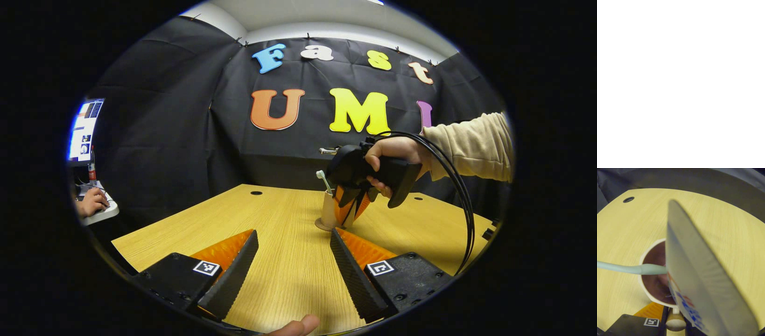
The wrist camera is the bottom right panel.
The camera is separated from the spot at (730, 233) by 228 millimetres.
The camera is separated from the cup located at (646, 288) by 82 millimetres.
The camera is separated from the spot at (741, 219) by 260 millimetres.
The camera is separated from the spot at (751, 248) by 215 millimetres.
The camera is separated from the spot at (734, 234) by 228 millimetres.
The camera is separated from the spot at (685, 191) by 315 millimetres.
